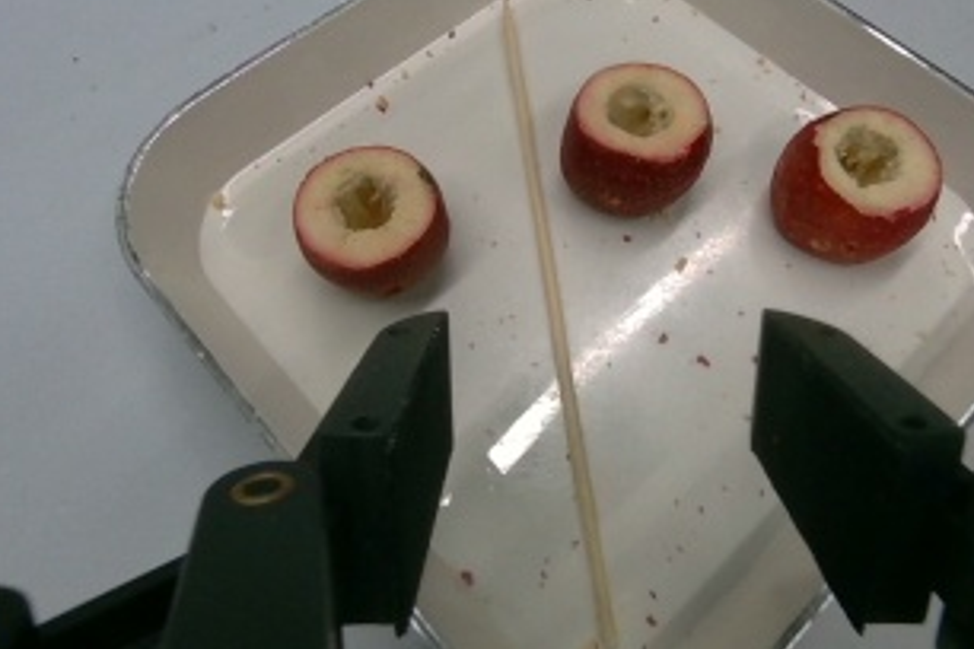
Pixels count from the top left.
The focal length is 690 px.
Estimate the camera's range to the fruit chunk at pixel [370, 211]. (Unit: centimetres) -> approx. 13.8 cm
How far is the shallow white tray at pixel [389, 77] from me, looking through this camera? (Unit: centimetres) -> approx. 16.7 cm
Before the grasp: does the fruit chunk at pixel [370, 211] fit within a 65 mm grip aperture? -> yep
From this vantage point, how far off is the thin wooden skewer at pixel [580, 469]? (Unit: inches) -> approx. 5.0 in
